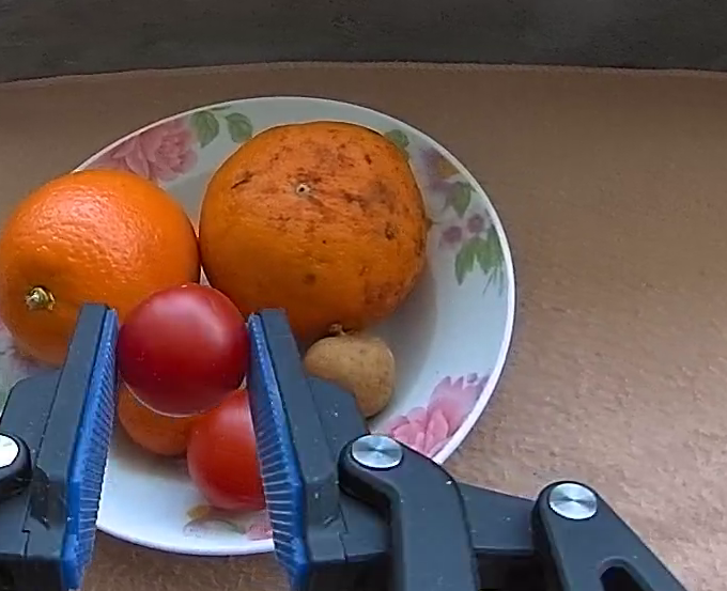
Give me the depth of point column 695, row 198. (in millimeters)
about 253 millimeters
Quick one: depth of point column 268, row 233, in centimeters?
about 18.9 centimeters
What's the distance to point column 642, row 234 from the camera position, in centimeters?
about 24.7 centimeters
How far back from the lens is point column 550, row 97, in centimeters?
about 28.3 centimeters
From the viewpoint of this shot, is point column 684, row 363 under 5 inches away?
no
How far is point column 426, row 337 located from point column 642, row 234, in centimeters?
about 10.2 centimeters
